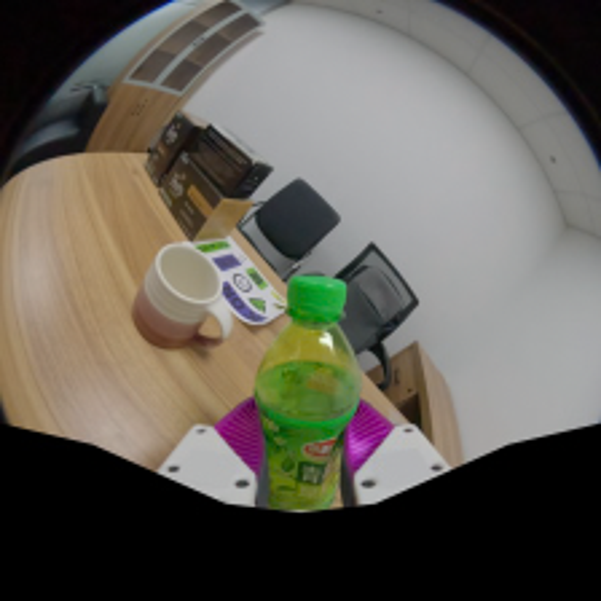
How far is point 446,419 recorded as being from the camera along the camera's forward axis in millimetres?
799

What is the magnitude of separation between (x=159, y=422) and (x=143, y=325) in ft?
0.313

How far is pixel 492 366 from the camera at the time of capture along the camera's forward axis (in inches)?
40.49

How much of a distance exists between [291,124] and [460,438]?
221.0cm

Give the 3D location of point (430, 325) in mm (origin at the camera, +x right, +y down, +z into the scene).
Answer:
(943, 196, 1531)

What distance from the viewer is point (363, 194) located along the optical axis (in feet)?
4.536

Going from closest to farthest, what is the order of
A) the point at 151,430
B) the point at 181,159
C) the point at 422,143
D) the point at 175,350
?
the point at 151,430 < the point at 175,350 < the point at 181,159 < the point at 422,143

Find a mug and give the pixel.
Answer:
(186, 296)

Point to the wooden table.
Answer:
(81, 269)

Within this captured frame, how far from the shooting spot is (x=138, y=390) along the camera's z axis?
6.43 inches

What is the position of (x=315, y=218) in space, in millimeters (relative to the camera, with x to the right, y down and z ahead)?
(73, -444, 1242)

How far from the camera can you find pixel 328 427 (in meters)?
0.093

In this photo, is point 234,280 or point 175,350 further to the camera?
point 234,280

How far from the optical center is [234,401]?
239mm

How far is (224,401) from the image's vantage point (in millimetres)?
229

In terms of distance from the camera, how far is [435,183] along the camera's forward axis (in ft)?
3.966

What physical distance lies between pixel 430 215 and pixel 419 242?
0.658 feet

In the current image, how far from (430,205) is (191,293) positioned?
153.4 cm

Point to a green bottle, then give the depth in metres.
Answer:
(309,403), 0.090 metres

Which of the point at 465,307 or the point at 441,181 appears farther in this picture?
the point at 465,307
